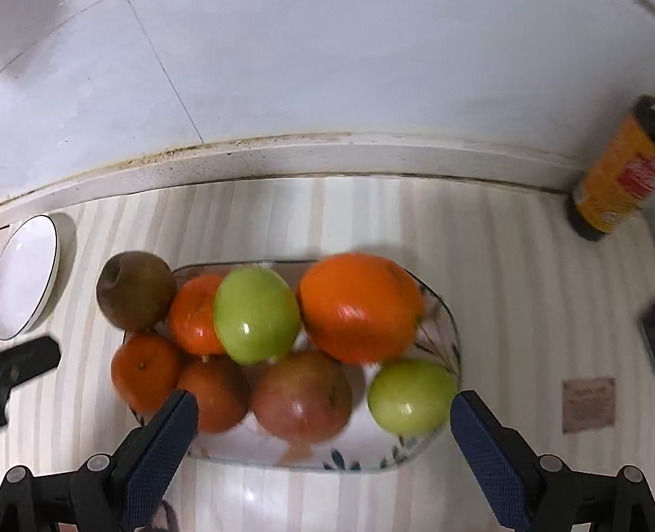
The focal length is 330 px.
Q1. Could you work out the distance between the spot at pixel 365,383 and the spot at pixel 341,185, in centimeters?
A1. about 18.9 cm

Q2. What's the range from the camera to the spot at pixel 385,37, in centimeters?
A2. about 19.7 cm

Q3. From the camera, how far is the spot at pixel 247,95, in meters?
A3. about 0.254 m

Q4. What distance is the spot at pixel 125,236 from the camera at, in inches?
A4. about 12.9 in

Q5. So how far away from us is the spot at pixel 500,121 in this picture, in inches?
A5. about 10.1 in

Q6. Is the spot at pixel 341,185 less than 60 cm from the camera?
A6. yes

